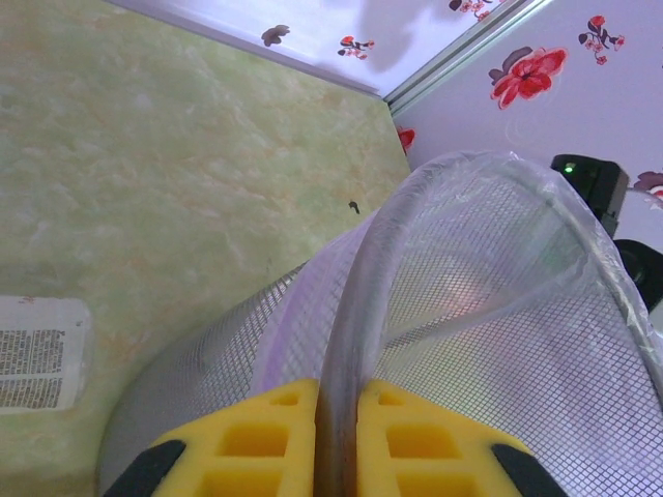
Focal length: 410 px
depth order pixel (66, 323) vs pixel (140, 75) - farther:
pixel (140, 75)
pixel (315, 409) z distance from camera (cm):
8
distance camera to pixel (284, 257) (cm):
46
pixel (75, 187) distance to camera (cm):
33
